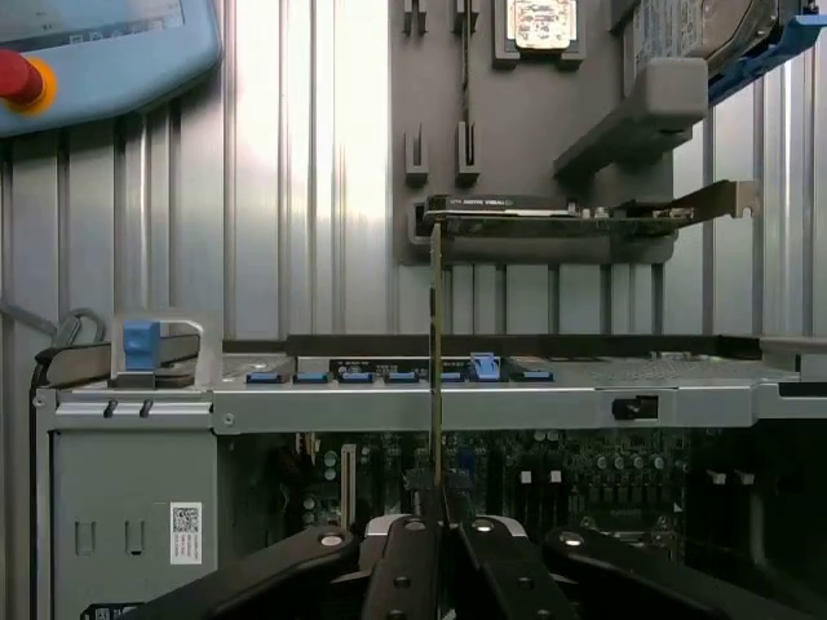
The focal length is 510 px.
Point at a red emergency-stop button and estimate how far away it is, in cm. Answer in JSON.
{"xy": [21, 80], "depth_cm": 30.5}
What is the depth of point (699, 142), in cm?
38.3
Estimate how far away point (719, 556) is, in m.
0.363
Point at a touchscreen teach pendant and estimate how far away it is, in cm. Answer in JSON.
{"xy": [82, 61], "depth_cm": 32.6}
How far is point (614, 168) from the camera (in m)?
0.372
